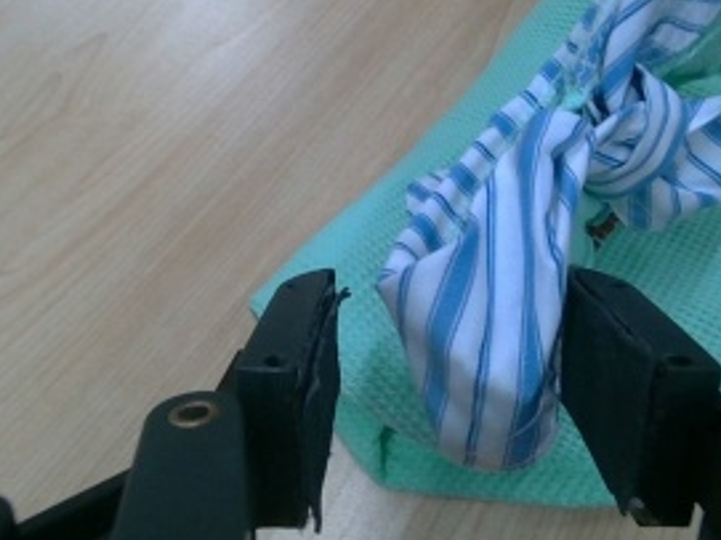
Quick check: how far is pixel (570, 450) from pixel (131, 78) in millimeters? Tell me briefly.
About 212 mm apart.

Guess how far pixel (570, 450) is from the lens. (Unit: millimeters) Tell me briefly.
147 mm or so.

Estimate how far from the lens pixel (6, 461) is. (Unit: millimeters) Answer in a sentence.
The camera is 176 mm from pixel (6, 461).

In three-dimensional space, how far apart are pixel (6, 461) and pixel (618, 115) in millimeters? Tell me briefly.
Looks like 189 mm.

